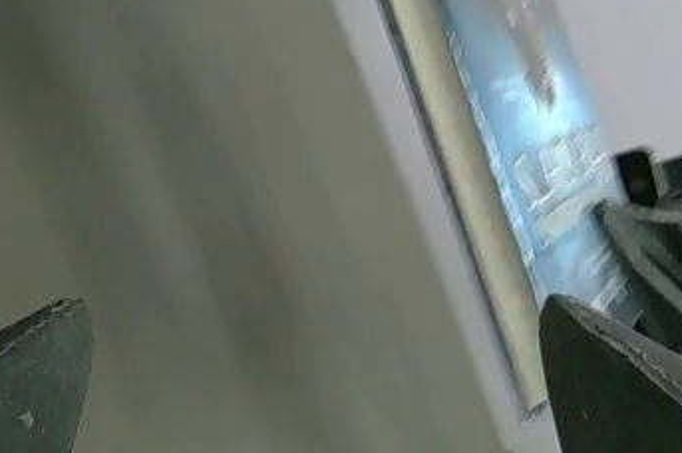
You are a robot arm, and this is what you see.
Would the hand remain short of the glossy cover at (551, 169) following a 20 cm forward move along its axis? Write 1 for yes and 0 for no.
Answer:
0
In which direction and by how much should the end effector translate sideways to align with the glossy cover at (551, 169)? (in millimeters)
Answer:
88 mm to the right
